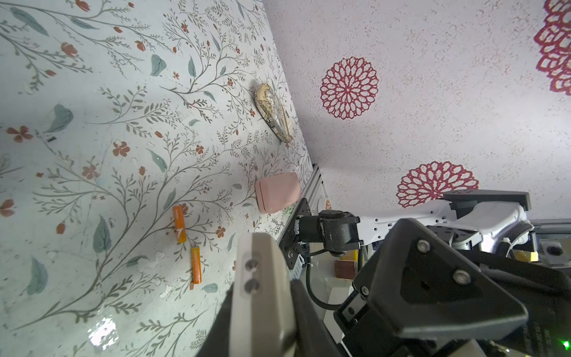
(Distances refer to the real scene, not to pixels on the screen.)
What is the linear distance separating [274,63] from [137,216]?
20.80 inches

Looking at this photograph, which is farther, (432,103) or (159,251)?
(432,103)

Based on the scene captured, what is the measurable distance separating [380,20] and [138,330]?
76.1 centimetres

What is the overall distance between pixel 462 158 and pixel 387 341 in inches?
26.02

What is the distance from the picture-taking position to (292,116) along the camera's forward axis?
0.635 metres

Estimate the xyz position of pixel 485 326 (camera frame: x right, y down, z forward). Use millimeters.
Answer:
(100, 64, 92)

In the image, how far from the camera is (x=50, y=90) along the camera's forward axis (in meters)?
0.175

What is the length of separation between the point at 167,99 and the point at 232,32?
0.817 ft

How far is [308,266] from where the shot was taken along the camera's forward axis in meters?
0.534

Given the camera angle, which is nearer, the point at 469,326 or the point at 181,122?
the point at 469,326

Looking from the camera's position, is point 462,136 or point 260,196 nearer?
point 260,196

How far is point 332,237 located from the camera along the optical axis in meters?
0.428

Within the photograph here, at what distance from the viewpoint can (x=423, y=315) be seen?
0.089m

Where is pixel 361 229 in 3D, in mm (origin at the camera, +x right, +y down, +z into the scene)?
(199, 106, 425)

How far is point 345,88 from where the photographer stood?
24.90 inches

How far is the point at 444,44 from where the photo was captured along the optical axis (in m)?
0.499

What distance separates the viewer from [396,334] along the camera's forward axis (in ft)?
0.270

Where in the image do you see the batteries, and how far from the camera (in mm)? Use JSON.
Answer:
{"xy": [179, 224], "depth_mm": 249}
